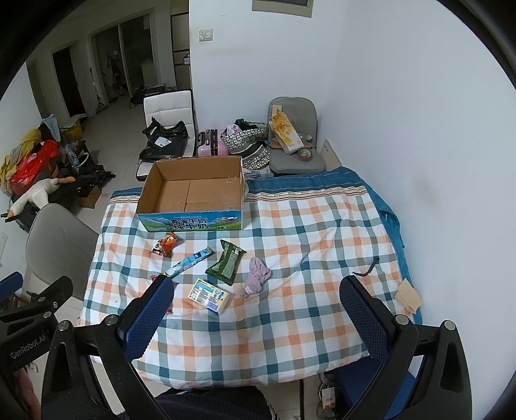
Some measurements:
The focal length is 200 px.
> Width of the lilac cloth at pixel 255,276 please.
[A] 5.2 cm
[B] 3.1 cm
A
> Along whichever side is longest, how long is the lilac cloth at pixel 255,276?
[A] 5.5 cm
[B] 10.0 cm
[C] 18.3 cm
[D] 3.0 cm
B
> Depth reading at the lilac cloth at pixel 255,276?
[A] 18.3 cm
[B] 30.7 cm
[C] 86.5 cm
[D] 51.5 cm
D
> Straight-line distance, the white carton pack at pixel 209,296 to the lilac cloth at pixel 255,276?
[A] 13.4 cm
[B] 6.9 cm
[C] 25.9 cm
A
